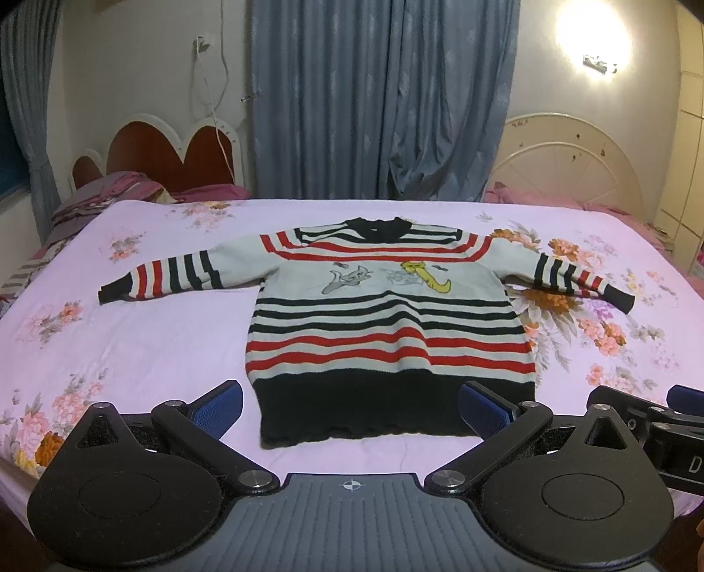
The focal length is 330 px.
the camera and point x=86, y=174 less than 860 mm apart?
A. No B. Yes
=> A
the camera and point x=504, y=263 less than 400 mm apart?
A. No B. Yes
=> A
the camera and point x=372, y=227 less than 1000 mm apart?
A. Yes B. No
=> A
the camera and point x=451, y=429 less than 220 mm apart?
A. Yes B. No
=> B
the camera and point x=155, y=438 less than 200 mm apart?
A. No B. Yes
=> B
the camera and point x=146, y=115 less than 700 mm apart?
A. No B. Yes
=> A
